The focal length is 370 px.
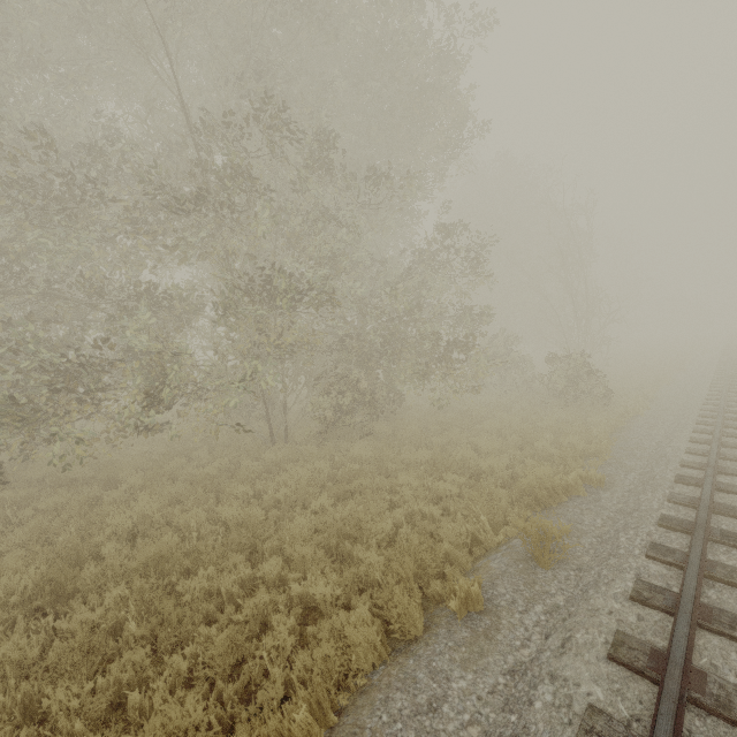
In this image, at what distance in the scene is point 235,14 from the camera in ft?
31.9

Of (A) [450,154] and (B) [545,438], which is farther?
(A) [450,154]

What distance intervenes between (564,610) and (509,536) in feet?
6.16

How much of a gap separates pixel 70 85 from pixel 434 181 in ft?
35.5

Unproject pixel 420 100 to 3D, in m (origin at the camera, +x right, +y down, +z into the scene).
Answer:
(1.70, -8.68, 11.95)

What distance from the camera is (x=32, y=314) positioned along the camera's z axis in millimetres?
9289

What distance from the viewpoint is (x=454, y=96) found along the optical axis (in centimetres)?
1248

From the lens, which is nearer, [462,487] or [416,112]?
[462,487]

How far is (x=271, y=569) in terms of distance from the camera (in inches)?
216

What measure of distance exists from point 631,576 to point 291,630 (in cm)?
422

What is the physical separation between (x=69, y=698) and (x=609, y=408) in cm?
1660

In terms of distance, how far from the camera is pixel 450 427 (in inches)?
473

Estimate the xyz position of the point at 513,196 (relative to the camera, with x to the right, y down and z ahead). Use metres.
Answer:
(11.47, -13.67, 29.25)

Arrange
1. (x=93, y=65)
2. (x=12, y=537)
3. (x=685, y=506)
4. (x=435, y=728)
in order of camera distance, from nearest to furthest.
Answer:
(x=435, y=728), (x=685, y=506), (x=12, y=537), (x=93, y=65)

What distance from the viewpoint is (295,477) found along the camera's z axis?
330 inches

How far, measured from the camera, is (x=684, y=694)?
9.84 ft

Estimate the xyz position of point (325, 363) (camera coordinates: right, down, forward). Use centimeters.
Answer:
(-139, -17, 1186)

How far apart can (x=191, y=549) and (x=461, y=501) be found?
5.01 meters

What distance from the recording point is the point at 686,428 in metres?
10.0

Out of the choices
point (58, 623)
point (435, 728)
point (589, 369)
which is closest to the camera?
point (435, 728)

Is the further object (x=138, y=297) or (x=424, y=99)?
(x=424, y=99)

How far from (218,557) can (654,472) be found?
8459 mm

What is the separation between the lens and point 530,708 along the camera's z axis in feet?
10.1
